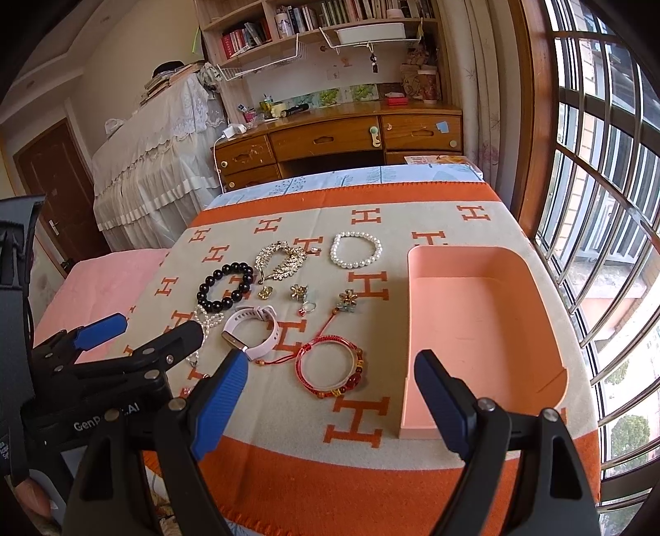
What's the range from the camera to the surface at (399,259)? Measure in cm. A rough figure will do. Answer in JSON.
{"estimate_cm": 31}
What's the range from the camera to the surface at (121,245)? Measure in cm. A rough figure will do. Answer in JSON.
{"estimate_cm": 161}
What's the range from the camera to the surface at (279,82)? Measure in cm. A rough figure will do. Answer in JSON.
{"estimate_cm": 117}
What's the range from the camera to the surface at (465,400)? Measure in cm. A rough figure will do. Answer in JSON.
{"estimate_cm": 7}
